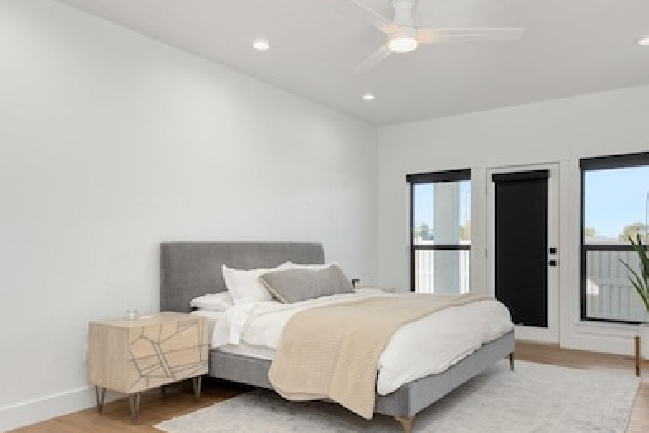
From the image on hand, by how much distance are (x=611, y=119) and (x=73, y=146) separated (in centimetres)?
517

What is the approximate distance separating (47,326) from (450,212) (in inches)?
191

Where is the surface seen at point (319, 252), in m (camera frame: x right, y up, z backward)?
(-0.06, -0.42, -5.60)

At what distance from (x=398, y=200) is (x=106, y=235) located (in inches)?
165

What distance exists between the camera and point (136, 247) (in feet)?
12.5

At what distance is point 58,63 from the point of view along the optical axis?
3.42 meters

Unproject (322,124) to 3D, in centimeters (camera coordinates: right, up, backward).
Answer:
(-3, 108, -598)

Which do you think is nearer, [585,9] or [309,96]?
[585,9]

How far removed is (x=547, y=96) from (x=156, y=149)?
4.19 metres

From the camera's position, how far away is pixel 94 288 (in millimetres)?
3489

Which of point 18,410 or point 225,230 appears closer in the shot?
point 18,410

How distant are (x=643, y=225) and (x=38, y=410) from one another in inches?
226

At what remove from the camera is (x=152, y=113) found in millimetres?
4009

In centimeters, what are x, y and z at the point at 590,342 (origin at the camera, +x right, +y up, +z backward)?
(291, -140, -534)

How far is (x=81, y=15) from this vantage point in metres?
3.59

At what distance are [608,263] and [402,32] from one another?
3780 millimetres

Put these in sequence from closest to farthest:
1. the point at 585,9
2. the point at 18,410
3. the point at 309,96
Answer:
1. the point at 18,410
2. the point at 585,9
3. the point at 309,96

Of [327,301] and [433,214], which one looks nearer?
[327,301]

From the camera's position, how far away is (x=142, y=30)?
3903mm

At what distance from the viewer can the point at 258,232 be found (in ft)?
16.4

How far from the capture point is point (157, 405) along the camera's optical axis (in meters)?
3.47

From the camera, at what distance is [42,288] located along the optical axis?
10.5 ft

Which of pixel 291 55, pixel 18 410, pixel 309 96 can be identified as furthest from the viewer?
pixel 309 96
